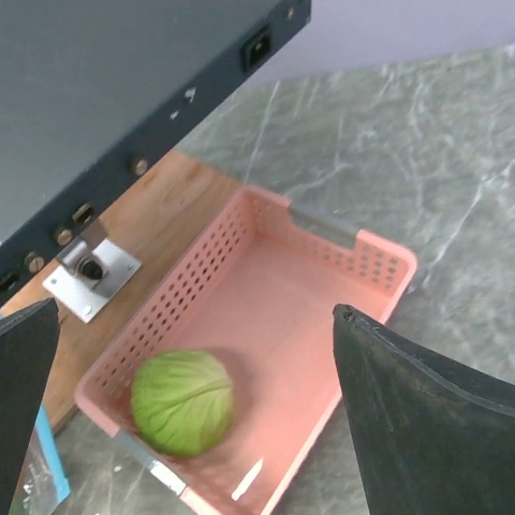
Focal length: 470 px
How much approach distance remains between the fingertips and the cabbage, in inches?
The cabbage: 3.2 inches.
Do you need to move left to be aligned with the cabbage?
yes
